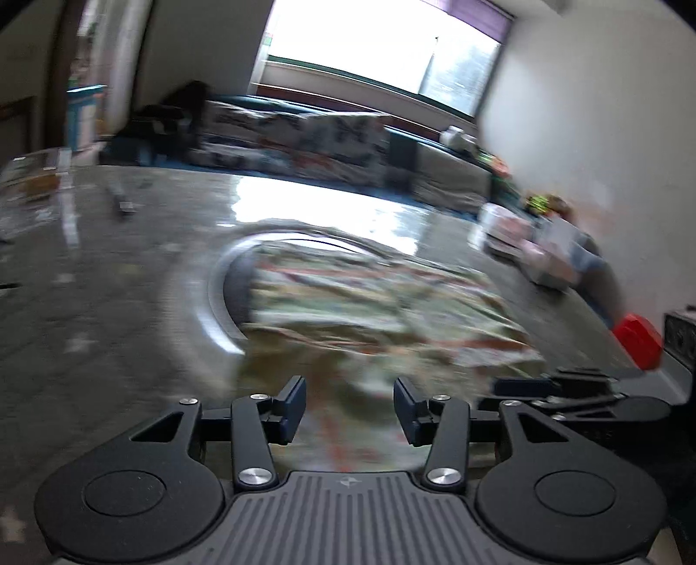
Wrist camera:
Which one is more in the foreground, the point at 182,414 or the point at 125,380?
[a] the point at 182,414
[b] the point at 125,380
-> [a] the point at 182,414
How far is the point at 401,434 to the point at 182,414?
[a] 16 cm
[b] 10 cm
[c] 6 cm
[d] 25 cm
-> [a] 16 cm
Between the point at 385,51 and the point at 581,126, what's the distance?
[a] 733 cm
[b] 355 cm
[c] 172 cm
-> [c] 172 cm
